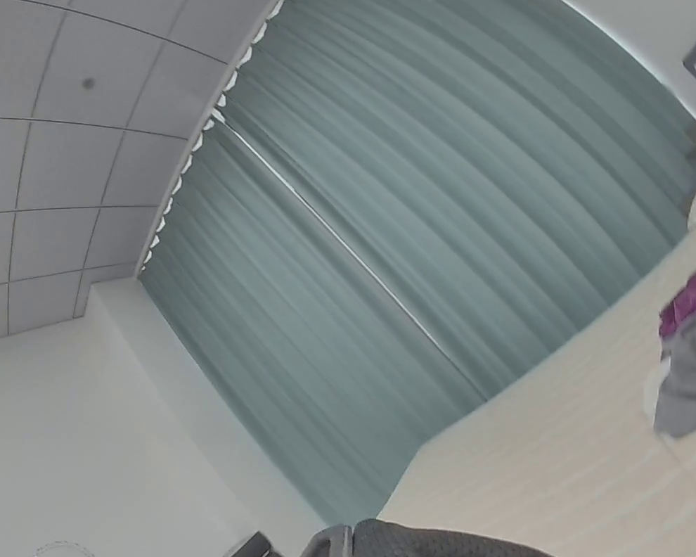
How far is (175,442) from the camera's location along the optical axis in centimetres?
238.6

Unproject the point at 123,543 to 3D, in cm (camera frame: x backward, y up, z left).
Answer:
(-174.1, -166.9, 149.9)

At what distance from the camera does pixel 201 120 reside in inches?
96.94

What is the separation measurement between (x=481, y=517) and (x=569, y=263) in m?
1.307

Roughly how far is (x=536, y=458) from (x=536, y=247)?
1156 mm

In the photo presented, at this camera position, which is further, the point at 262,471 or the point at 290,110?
the point at 262,471

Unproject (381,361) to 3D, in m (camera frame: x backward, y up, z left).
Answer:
(-2.059, -0.473, -0.194)

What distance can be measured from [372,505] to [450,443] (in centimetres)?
124.5

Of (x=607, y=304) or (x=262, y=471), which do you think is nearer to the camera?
(x=607, y=304)

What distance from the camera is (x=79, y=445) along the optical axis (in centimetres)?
205.1

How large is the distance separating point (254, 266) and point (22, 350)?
2054mm

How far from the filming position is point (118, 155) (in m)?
2.147

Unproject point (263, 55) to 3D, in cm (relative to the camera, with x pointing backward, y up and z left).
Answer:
(-221.9, 146.7, 54.0)

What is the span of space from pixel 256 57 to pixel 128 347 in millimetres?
2284

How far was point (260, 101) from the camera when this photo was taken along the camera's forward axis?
7.418ft

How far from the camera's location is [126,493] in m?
2.008

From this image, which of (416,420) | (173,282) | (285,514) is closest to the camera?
(416,420)

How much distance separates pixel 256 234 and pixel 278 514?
78.56 inches

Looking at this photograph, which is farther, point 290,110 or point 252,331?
point 252,331

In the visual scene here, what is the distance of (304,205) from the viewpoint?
2.187 meters

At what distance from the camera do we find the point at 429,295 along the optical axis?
1.892 meters

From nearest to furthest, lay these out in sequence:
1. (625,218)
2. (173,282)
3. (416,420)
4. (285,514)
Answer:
(625,218)
(416,420)
(285,514)
(173,282)

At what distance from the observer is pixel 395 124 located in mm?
1881
